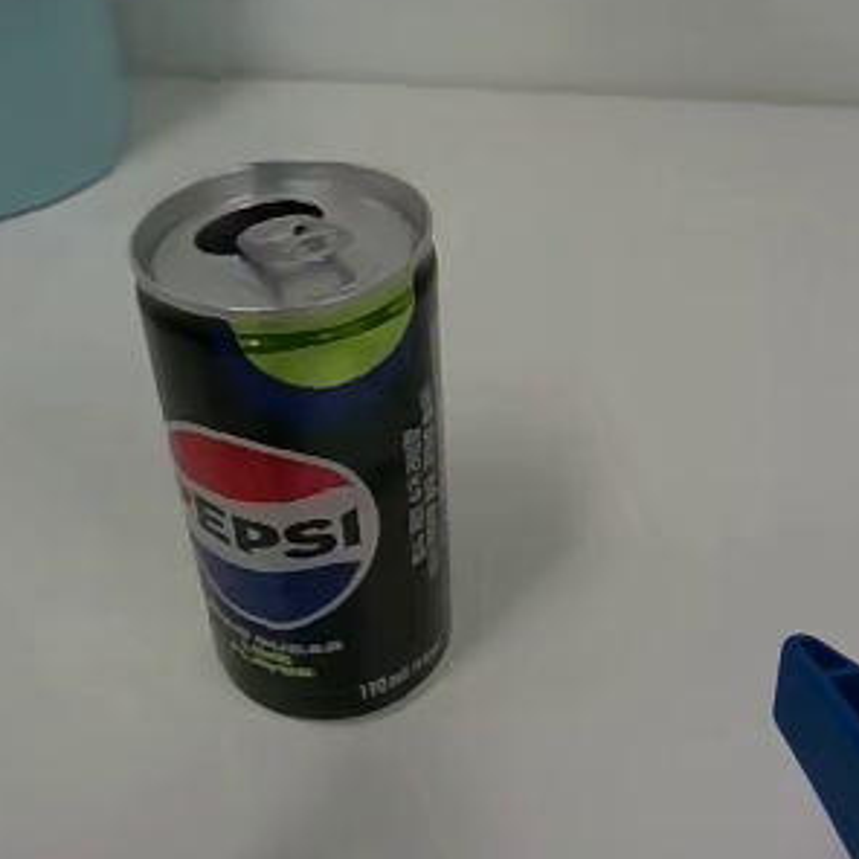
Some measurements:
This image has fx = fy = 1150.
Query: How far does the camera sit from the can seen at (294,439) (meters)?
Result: Depth: 0.192 m.
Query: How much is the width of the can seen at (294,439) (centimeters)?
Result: About 4.9 cm.
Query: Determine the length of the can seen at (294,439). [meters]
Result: 0.112 m, roughly.
